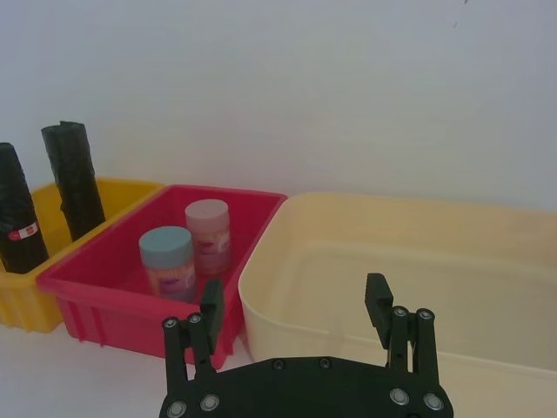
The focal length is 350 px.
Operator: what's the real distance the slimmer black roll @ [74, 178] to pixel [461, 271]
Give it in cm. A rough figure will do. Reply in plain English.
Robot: As the crow flies, the slimmer black roll @ [74, 178] to pixel [461, 271] is 50cm.
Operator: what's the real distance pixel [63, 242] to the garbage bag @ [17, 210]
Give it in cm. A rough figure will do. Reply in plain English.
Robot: As the crow flies, pixel [63, 242] to the garbage bag @ [17, 210] is 16cm.
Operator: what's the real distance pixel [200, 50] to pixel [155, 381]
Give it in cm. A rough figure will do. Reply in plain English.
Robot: As the crow flies, pixel [200, 50] to pixel [155, 381] is 43cm.
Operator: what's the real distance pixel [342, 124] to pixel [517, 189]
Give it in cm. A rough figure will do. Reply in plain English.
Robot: As the crow flies, pixel [342, 124] to pixel [517, 189] is 26cm.
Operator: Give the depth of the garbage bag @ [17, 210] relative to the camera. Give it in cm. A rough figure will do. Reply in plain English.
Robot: From the lens, the garbage bag @ [17, 210] is about 34cm away.
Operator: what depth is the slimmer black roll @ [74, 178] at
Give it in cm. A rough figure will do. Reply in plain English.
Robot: From the look of it, the slimmer black roll @ [74, 178] is 43cm from the camera.
